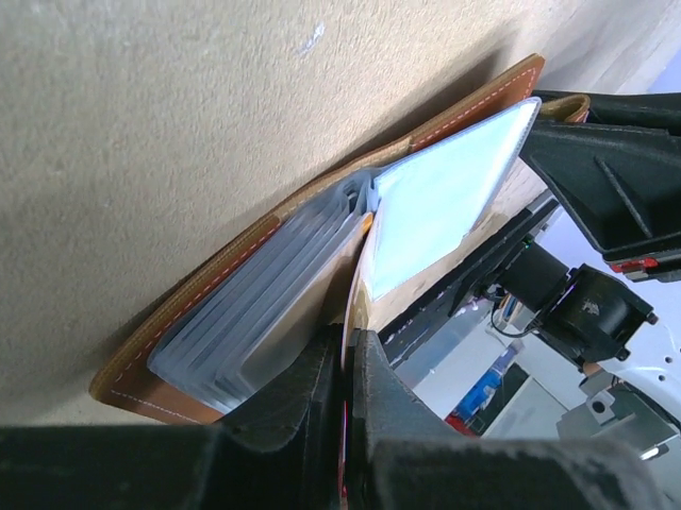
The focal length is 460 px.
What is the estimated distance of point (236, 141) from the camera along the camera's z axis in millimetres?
92

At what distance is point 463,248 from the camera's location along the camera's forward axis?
0.355m

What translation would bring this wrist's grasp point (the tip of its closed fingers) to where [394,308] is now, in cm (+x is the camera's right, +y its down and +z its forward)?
(3.5, 1.1, 16.3)

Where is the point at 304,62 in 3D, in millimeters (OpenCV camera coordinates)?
(-7, -38, 91)

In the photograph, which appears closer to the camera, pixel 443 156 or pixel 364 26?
pixel 364 26

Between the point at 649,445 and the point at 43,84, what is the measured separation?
3.127ft

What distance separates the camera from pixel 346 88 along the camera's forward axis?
0.347ft

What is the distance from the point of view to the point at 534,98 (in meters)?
0.141

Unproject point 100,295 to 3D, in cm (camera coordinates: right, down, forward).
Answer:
(-4.8, 0.8, 9.4)

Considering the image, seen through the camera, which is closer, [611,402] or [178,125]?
[178,125]

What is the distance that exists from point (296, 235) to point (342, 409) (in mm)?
46

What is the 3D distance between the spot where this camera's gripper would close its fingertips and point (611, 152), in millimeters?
129

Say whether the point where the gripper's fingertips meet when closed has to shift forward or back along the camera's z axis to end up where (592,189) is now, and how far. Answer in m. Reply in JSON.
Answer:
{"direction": "forward", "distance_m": 0.047}

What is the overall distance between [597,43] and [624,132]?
0.091 m

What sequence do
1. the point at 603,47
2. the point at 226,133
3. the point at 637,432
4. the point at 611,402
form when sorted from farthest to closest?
the point at 611,402 → the point at 637,432 → the point at 603,47 → the point at 226,133

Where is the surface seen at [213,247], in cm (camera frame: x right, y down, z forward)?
(-3.0, -0.2, 11.0)

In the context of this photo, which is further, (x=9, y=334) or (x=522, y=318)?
(x=522, y=318)

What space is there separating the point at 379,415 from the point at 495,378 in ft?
12.185

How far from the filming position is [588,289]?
442mm

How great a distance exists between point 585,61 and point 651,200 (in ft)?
0.320

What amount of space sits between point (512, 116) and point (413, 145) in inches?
1.42

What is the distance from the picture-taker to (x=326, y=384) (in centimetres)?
9.6

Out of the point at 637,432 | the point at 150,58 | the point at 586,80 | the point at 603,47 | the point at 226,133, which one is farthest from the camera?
the point at 637,432

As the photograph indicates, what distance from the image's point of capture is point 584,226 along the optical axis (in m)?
0.207

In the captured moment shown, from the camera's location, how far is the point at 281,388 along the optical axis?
0.301ft

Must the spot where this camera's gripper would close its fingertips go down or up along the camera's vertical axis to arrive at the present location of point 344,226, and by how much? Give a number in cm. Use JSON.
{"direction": "up", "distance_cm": 3.3}

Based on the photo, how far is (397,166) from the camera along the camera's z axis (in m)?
0.129
